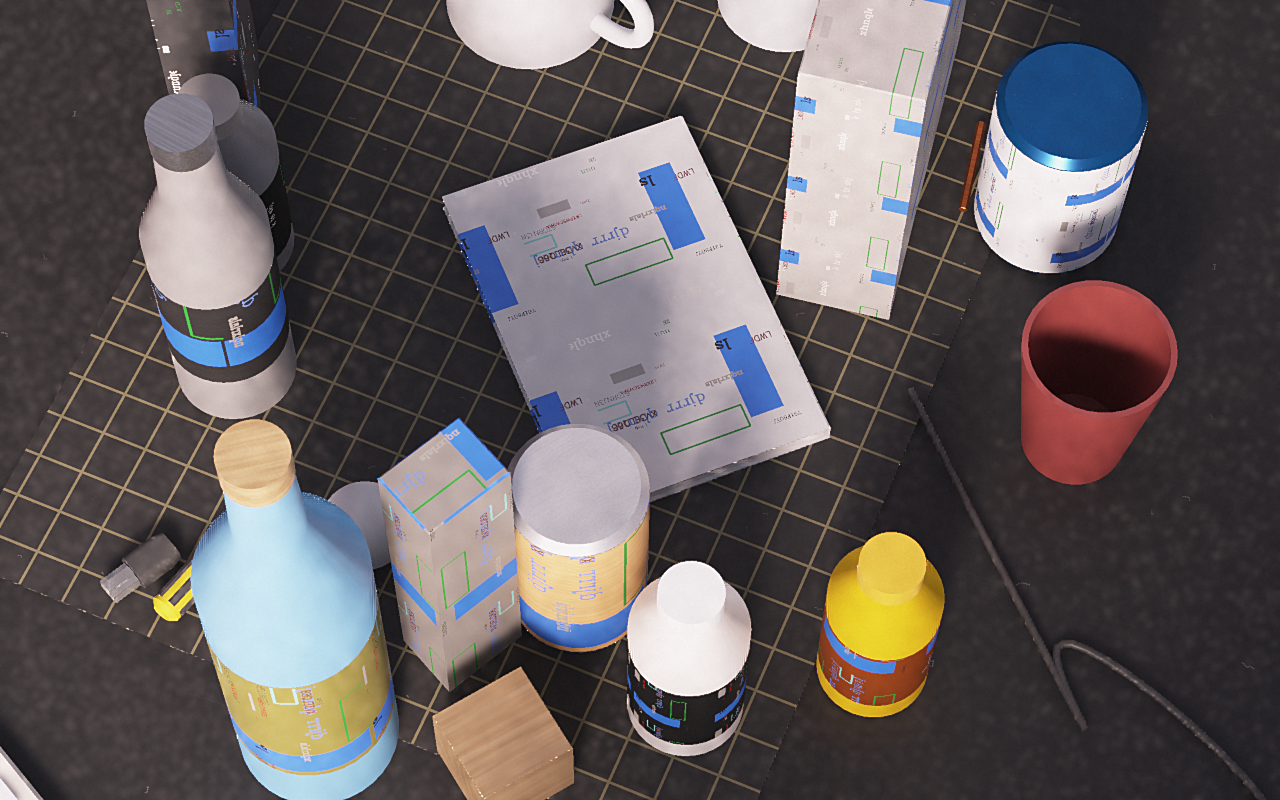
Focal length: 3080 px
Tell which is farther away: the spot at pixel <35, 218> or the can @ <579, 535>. spot at pixel <35, 218>
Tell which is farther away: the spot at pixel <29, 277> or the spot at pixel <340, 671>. spot at pixel <29, 277>
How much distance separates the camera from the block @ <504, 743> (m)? 1.4
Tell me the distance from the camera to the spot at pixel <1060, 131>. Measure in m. 1.5
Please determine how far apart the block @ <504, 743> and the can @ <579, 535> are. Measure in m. 0.1
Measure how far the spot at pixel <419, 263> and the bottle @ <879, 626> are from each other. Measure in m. 0.3
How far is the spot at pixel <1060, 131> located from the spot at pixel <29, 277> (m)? 0.5
